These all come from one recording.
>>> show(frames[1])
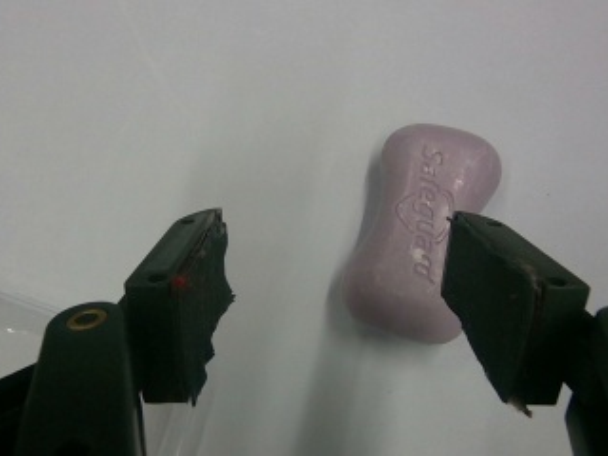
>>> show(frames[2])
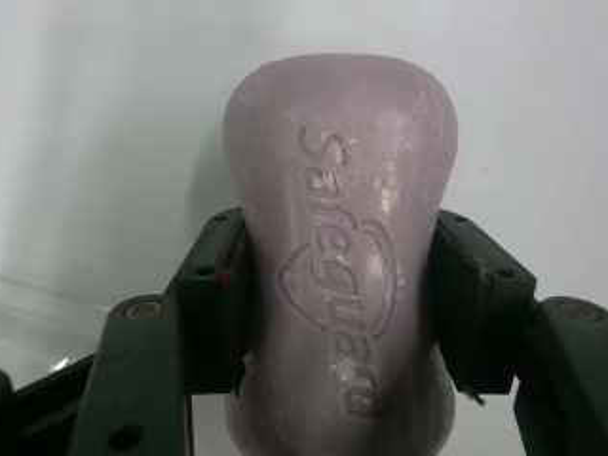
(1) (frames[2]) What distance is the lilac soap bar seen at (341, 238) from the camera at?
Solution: 0.069 metres
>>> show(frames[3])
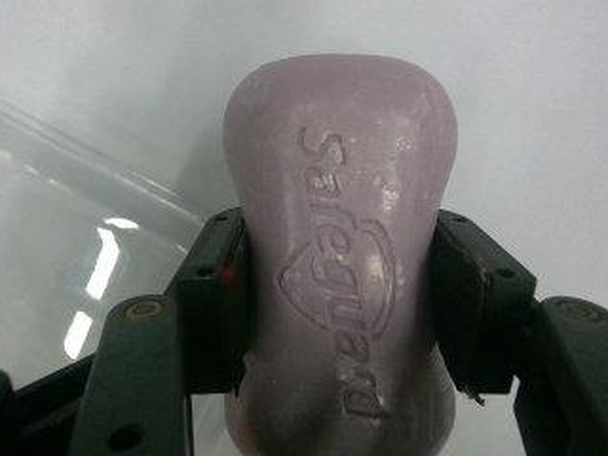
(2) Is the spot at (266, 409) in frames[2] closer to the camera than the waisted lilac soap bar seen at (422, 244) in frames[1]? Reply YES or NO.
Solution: YES
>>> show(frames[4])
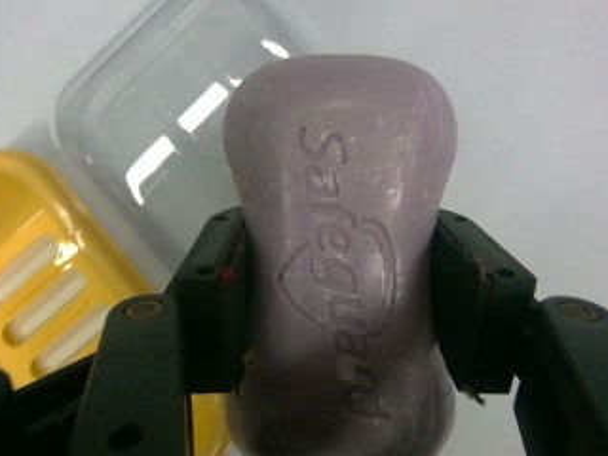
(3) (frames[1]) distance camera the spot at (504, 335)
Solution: 0.077 metres
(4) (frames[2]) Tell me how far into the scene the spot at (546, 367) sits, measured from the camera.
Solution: 0.063 metres
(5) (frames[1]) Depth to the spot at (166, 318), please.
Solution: 0.071 metres
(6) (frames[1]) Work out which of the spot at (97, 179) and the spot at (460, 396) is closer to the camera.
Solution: The spot at (460, 396)
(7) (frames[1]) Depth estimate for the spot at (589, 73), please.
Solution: 0.206 metres
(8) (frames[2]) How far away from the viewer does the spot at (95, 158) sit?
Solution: 0.131 metres
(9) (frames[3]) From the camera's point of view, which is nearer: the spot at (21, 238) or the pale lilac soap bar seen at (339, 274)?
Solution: The pale lilac soap bar seen at (339, 274)
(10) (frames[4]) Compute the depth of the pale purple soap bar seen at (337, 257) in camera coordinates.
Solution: 0.070 metres
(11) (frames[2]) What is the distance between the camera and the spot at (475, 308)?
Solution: 0.070 metres
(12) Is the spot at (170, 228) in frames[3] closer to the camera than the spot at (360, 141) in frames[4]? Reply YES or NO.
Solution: NO
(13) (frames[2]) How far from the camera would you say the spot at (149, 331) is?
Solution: 0.063 metres
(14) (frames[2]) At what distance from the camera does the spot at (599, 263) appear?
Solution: 0.133 metres
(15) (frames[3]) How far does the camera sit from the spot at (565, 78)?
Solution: 0.135 metres
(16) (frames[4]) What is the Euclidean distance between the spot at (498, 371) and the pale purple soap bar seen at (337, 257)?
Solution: 0.035 metres
